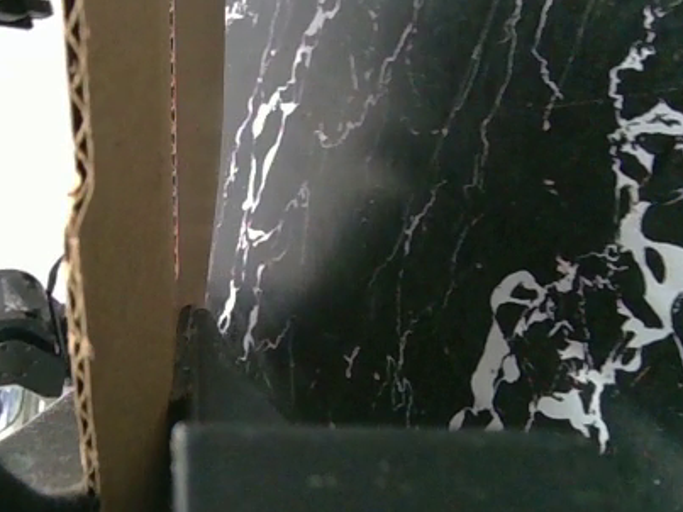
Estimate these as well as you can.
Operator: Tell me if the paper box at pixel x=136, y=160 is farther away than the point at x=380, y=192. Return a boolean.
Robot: False
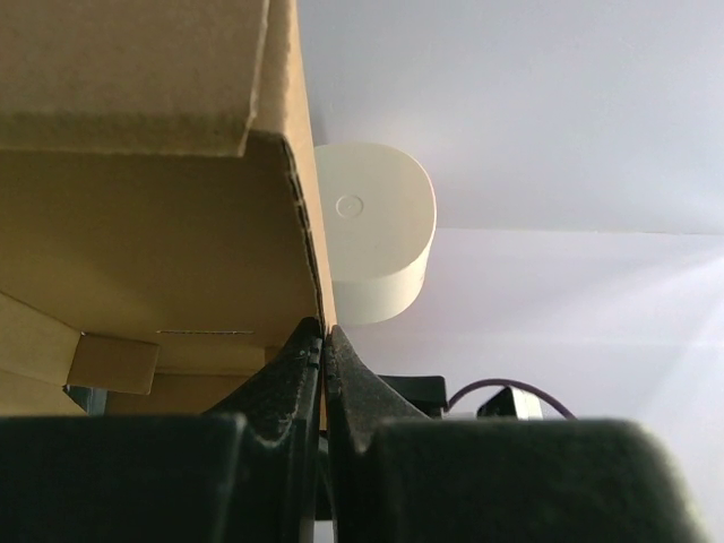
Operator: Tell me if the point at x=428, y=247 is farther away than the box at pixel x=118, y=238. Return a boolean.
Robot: True
